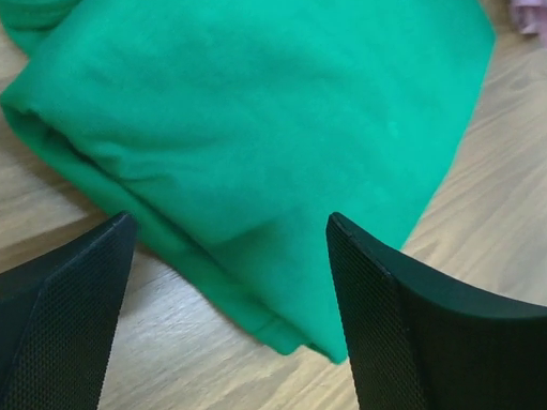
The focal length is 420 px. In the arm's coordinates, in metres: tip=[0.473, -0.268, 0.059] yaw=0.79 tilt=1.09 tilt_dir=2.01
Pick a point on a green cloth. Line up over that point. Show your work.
Green cloth: at (244, 73)
Spot straight below the gripper: (218, 221)
Gap right in the picture ≈ 0.006 m
Gap up in the picture ≈ 0.055 m
Picture right, in the arm's axes = (cos(yaw), sin(yaw)) = (cos(0.79), sin(0.79)) = (0.704, 0.710)
Picture up, in the arm's axes = (-sin(yaw), cos(yaw)) = (-0.710, 0.704)
Move = gap right × picture right + gap up × picture up = 0.006 × (0.704, 0.710) + 0.055 × (-0.710, 0.704) = (-0.035, 0.043) m
New position = tip + move = (0.473, -0.268) + (-0.035, 0.043) = (0.438, -0.225) m
Distance to move = √((-0.035)² + 0.043²) = 0.055 m
Lined up before moving (within 0.02 m)? 0.055 ≥ 0.02, so no
